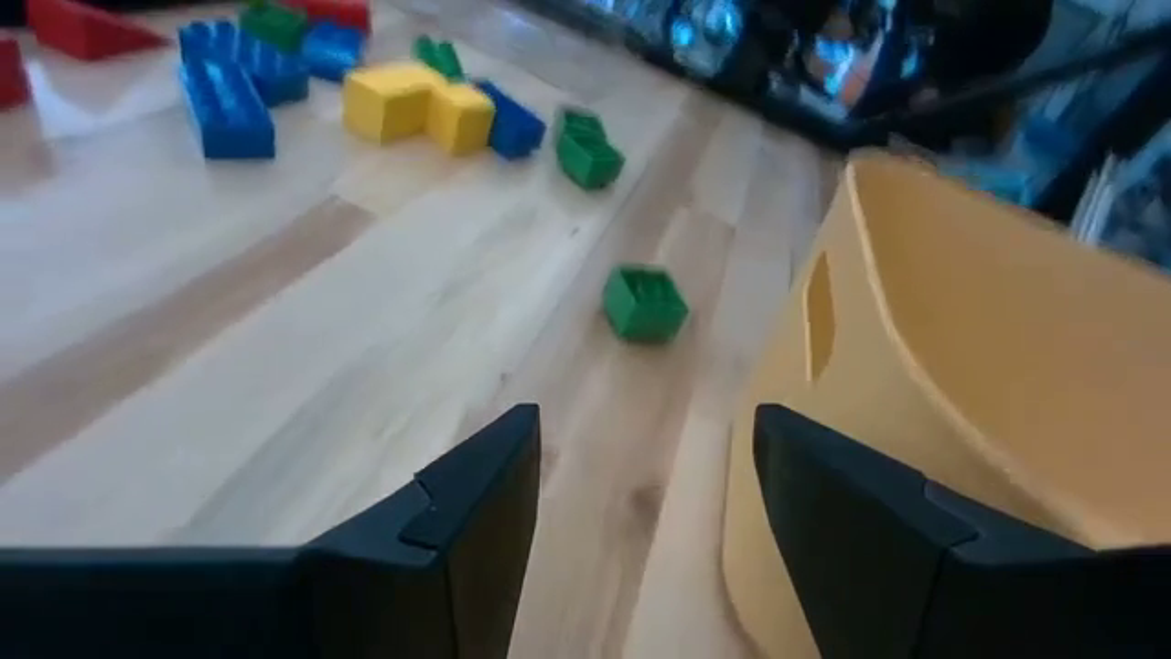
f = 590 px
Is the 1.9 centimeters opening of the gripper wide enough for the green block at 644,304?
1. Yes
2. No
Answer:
2
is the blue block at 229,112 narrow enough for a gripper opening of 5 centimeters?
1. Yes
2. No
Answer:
1
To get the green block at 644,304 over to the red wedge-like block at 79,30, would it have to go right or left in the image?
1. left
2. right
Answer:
1
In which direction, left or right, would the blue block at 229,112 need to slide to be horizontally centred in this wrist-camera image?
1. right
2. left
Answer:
1
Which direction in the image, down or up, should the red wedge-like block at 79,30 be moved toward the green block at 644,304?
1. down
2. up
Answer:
1
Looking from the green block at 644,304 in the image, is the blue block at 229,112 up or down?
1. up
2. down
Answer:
1
